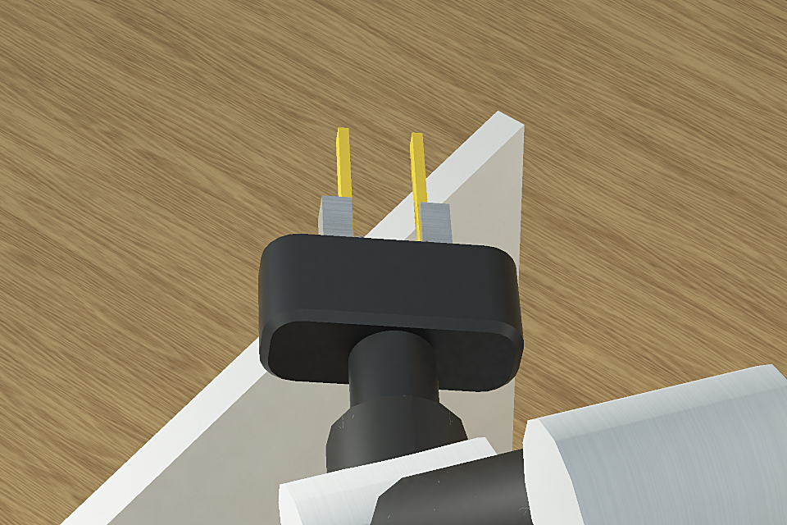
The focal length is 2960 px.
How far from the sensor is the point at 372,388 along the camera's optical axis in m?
1.464

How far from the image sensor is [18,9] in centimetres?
313.2

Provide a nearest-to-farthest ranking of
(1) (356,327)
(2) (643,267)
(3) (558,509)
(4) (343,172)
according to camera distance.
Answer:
(3) (558,509), (1) (356,327), (4) (343,172), (2) (643,267)

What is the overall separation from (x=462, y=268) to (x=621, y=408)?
0.356 meters

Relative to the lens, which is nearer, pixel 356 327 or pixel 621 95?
pixel 356 327

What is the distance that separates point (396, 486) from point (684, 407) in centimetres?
24.4

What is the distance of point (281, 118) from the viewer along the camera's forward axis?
3.021m

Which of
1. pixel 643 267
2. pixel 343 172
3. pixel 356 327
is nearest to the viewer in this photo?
pixel 356 327

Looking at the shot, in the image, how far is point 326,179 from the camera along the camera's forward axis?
2963 millimetres

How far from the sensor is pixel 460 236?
71.04 inches

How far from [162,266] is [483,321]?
141.7cm

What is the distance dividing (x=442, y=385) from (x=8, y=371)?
1335 millimetres

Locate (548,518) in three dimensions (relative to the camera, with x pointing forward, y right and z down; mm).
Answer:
(1195, 63, 103)

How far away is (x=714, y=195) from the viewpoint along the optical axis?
2.944 meters

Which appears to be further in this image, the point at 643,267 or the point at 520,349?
the point at 643,267

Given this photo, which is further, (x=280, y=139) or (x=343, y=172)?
(x=280, y=139)

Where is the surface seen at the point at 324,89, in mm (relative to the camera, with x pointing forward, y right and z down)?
(3049, -71, -179)

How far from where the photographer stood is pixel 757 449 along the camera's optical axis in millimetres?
1155

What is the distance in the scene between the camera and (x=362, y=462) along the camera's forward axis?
141.6 centimetres

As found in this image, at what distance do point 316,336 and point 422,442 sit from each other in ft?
0.336

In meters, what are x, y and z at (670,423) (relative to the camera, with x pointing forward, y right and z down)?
(1.160, 0.108, 0.063)

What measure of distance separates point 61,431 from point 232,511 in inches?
41.24

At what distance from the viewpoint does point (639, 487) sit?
45.06 inches
